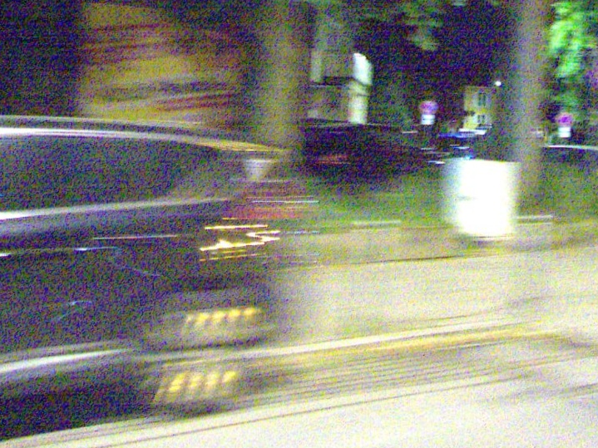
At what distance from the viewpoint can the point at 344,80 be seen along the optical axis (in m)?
34.6

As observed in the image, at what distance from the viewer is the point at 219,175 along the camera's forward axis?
4962 mm

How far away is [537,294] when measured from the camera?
8843mm

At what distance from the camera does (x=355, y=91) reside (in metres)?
38.4

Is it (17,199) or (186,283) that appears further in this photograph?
(186,283)

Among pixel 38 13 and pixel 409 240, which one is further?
pixel 409 240

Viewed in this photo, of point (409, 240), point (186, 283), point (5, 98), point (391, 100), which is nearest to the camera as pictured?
point (186, 283)

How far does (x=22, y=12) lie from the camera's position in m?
9.46

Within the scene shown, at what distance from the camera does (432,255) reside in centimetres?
1116

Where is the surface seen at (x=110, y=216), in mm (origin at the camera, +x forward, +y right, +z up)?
(4450, -1041, 40)

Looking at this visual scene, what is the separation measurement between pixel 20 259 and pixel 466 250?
27.3 ft

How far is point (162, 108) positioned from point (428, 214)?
8.36 metres

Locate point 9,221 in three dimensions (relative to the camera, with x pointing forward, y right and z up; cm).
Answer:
(416, -150, 1)

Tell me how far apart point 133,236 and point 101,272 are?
0.24m

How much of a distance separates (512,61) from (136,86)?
854 cm

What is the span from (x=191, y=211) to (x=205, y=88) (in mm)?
13843

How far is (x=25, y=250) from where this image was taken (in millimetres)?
4154

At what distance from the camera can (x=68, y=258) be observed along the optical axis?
4.36 m

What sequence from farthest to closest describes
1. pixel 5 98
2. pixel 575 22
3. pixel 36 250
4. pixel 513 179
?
1. pixel 575 22
2. pixel 513 179
3. pixel 5 98
4. pixel 36 250

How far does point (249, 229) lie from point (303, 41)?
30.5 metres

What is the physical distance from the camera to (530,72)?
15.2 m

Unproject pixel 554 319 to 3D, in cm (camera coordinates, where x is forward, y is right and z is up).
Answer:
(769, 229, -82)

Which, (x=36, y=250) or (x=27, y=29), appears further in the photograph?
(x=27, y=29)
